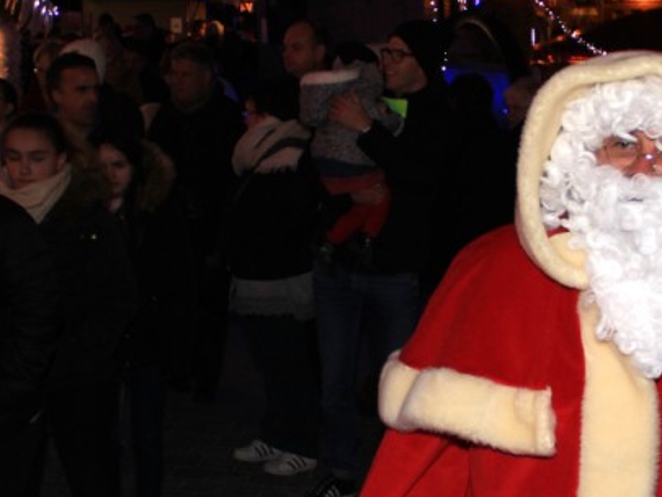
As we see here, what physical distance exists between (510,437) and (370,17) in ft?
89.7

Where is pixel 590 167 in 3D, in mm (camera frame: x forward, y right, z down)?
(2685, 583, -181)

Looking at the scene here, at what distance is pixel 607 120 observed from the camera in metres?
2.70

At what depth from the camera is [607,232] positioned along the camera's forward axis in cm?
263

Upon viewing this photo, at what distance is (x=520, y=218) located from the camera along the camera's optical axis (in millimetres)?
2722

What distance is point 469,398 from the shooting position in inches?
105

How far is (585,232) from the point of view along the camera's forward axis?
2656 millimetres

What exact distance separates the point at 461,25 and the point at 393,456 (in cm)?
860

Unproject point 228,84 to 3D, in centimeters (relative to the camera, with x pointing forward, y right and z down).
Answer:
(1083, -90, -146)

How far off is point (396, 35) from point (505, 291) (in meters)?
3.90

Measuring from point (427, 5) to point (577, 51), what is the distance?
4.59 m

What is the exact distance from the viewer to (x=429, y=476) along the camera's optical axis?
2882 millimetres

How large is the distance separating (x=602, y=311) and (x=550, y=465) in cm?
37

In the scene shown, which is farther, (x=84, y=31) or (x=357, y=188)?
(x=84, y=31)

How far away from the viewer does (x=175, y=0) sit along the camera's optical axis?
80.2 feet

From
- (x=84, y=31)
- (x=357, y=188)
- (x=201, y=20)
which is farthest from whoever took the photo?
(x=201, y=20)

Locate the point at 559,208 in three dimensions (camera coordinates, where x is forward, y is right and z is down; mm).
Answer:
(2737, 522, -91)

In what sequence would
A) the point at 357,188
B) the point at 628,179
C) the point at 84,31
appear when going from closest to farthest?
the point at 628,179 < the point at 357,188 < the point at 84,31

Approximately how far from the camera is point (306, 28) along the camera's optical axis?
721 centimetres

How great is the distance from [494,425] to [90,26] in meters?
15.1

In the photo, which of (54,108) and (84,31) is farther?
(84,31)

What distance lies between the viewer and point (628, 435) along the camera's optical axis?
262 cm
